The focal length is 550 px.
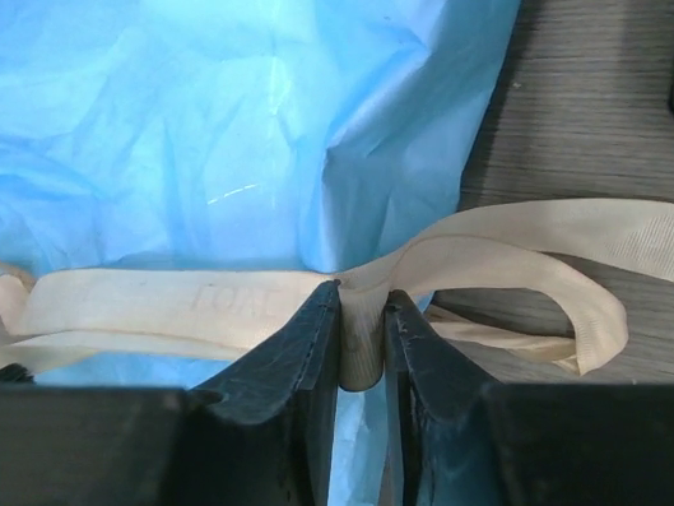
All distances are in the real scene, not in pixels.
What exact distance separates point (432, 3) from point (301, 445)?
4.19 inches

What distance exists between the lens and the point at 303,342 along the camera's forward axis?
0.104 metres

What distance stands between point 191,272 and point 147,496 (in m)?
0.160

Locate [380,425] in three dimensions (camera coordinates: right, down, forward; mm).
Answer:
(14, 54, 175)

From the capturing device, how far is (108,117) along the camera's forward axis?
0.198 m

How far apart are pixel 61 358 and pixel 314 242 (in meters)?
0.125

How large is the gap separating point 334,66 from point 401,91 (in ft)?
0.080

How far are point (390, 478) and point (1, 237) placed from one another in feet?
0.658

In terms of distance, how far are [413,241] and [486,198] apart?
0.155 feet

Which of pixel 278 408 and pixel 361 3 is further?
pixel 361 3

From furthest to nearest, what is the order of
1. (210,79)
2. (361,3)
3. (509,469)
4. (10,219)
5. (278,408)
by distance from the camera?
1. (10,219)
2. (210,79)
3. (361,3)
4. (278,408)
5. (509,469)

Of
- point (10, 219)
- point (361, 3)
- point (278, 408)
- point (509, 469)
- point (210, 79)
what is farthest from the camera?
point (10, 219)

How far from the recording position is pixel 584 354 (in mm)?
188

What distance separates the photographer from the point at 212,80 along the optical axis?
7.03 inches

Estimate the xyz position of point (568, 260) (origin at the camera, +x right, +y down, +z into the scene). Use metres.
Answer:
(0.082, 0.003, 0.190)

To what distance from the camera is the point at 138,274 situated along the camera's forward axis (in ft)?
0.660

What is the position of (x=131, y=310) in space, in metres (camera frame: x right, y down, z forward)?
(-0.074, 0.021, 0.204)

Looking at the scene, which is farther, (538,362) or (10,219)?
(10,219)

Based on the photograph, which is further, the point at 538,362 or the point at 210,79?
the point at 538,362

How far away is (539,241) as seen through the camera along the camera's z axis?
0.619 feet

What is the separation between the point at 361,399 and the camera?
166 millimetres

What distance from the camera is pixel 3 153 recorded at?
21.4 centimetres

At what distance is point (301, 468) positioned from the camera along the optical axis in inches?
3.03
